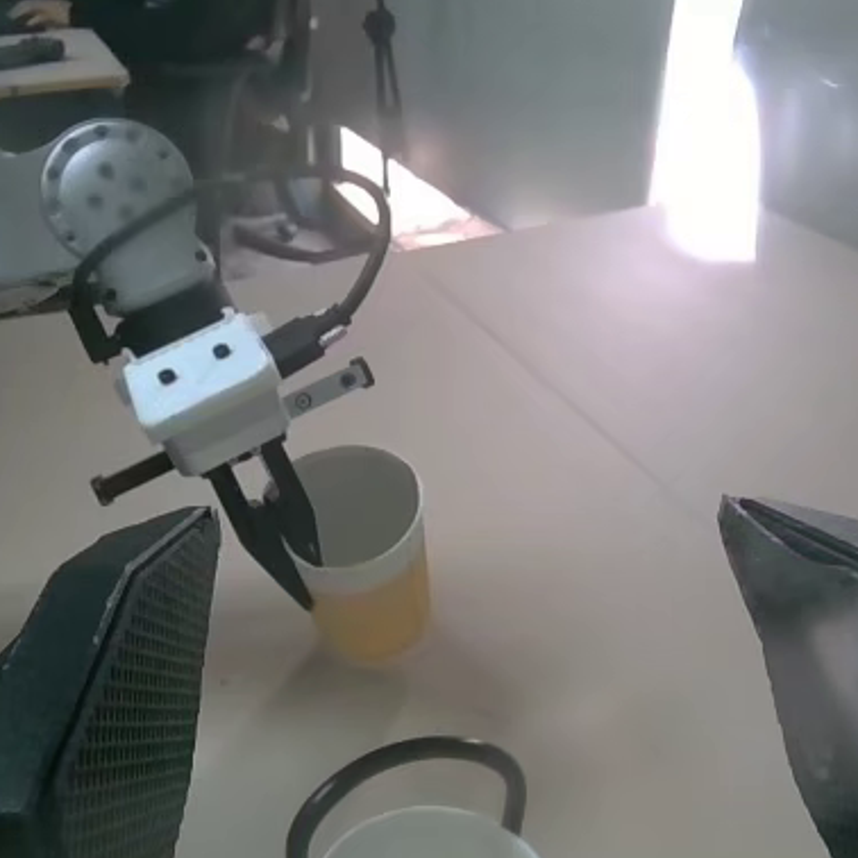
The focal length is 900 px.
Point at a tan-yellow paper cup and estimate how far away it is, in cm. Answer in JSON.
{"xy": [368, 582], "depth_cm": 38.9}
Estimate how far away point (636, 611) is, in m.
0.453
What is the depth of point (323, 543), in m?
0.421
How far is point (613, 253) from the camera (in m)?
0.823
